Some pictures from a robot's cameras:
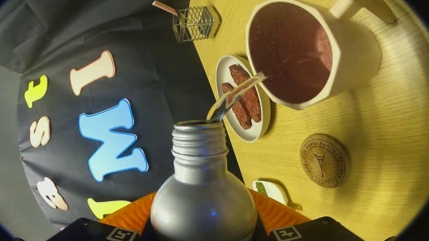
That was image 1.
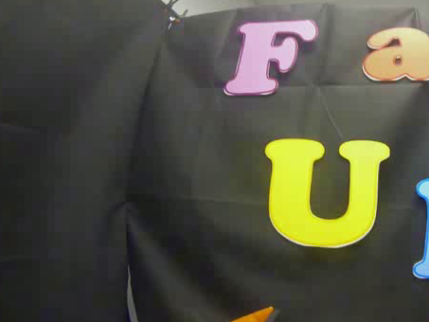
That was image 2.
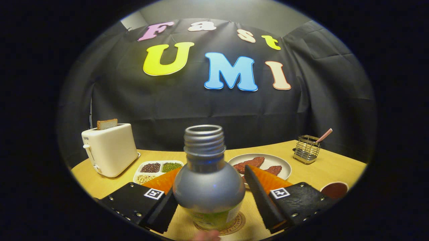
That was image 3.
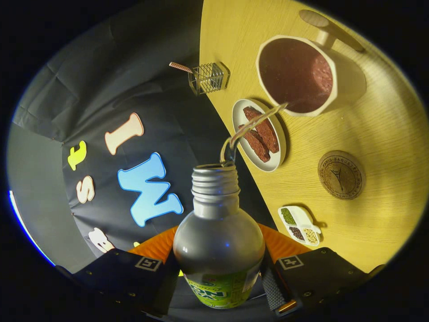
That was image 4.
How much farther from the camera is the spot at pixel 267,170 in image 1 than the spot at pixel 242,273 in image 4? 27.4 cm
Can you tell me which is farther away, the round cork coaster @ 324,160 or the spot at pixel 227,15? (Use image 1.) the spot at pixel 227,15
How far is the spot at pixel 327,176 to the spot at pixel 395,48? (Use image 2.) ~49.3 cm
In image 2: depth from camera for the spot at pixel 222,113 ~89.6 cm
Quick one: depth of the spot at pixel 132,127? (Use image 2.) ~101.5 cm
